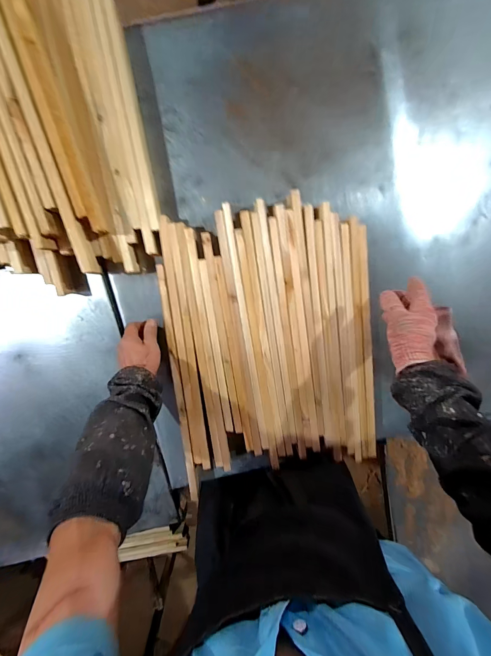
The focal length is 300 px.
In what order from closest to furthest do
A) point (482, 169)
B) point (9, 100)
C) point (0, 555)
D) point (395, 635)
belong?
point (395, 635) → point (9, 100) → point (482, 169) → point (0, 555)

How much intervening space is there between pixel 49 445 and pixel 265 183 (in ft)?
2.39

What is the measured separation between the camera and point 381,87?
0.58 m

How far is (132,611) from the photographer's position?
927mm

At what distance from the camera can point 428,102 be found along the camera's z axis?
1.943ft

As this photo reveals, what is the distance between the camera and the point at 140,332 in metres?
0.58

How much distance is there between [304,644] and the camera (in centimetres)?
20.4

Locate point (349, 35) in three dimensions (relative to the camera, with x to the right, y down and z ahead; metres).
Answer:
(0.190, -0.533, 0.543)

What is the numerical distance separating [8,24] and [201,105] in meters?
0.30

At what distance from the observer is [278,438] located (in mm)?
631

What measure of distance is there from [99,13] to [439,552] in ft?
4.41

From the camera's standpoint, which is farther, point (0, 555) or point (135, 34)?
point (0, 555)

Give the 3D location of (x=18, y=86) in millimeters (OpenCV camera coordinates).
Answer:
(-348, -370, 457)

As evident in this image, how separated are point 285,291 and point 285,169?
0.25 meters

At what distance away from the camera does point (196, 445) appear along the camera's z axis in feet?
2.04

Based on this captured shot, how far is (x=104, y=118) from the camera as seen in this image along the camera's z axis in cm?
51.5

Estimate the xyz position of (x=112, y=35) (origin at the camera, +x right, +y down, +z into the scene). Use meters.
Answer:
(-0.222, -0.487, 0.497)

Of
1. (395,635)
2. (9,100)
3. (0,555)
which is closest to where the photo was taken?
(395,635)

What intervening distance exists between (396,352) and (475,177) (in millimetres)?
413

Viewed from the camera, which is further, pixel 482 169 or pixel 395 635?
pixel 482 169

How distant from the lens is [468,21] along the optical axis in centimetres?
56.6

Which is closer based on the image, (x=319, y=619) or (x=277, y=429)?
(x=319, y=619)

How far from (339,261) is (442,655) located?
0.52 m
